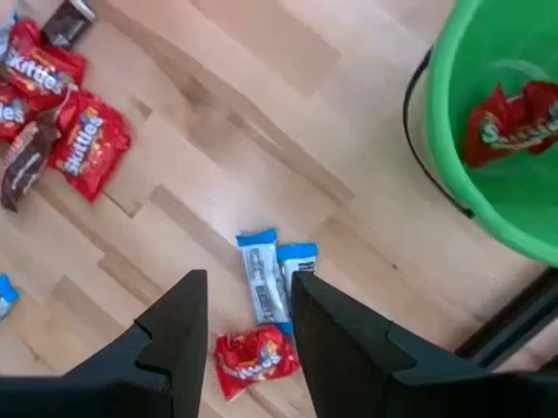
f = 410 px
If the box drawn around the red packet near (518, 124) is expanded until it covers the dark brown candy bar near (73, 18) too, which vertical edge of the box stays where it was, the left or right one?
Right
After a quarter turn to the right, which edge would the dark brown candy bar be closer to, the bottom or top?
Top
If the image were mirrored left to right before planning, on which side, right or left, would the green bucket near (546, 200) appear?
Left
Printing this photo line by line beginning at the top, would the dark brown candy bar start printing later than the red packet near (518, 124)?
No
